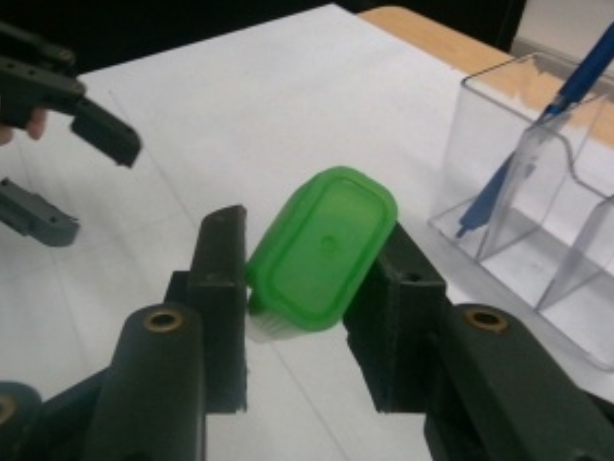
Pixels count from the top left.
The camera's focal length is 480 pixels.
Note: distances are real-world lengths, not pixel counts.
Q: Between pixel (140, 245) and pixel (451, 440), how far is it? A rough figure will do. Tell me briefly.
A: I'd say 10 inches.
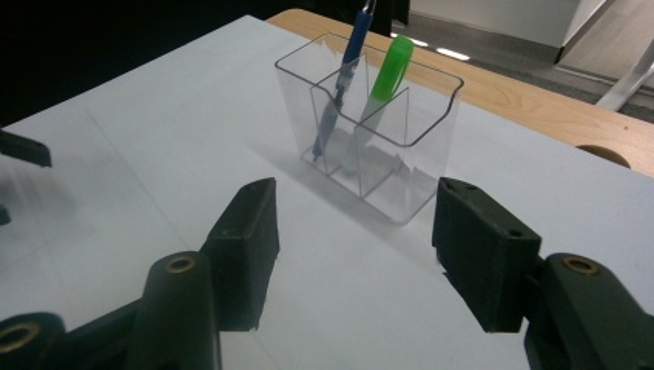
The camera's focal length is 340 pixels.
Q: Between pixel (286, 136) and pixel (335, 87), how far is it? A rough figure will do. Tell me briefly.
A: I'd say 4 inches.
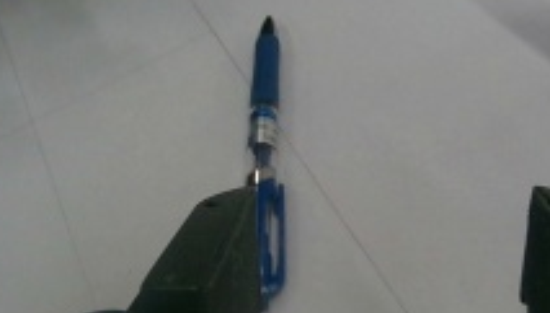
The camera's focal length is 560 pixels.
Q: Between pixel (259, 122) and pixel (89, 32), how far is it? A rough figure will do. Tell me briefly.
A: I'd say 5 inches.
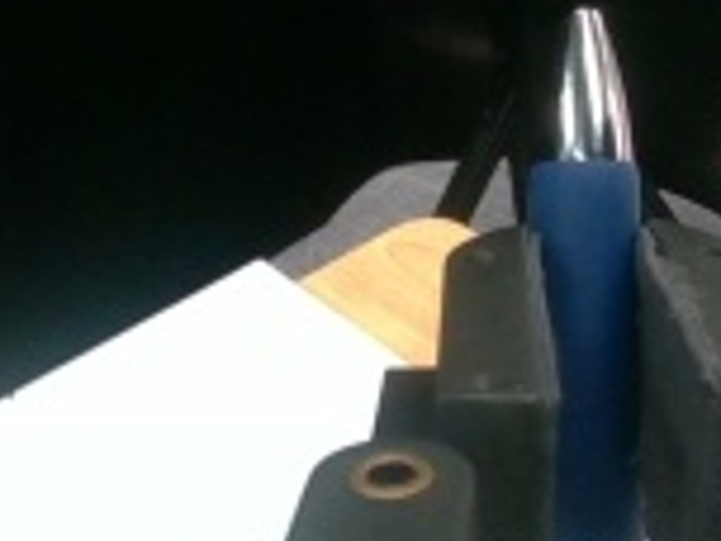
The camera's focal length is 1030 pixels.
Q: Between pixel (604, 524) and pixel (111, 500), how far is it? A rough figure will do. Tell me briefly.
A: I'd say 12 inches.
